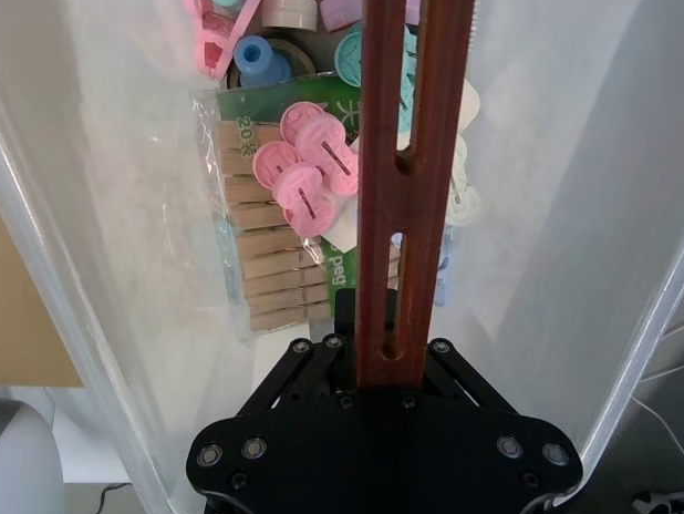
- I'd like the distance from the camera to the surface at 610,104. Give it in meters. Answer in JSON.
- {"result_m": 0.244}
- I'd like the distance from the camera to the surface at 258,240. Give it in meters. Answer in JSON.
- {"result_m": 0.262}
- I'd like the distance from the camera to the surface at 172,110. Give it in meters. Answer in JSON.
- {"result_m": 0.237}
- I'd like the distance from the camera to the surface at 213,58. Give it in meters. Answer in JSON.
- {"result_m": 0.232}
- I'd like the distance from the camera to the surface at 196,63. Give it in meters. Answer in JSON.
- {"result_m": 0.230}
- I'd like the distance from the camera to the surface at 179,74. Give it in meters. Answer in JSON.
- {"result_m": 0.230}
